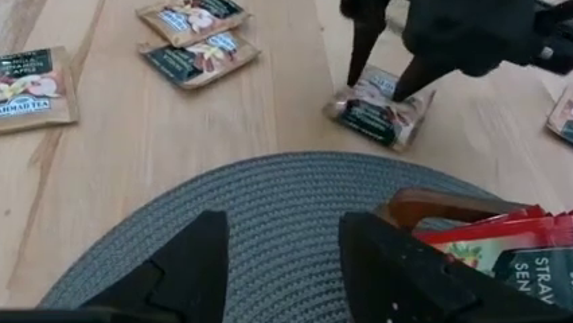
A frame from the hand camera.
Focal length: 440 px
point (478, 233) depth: 19.5 centimeters
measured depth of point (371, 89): 34.3 centimeters
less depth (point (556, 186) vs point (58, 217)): point (58, 217)
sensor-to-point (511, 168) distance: 32.4 centimeters
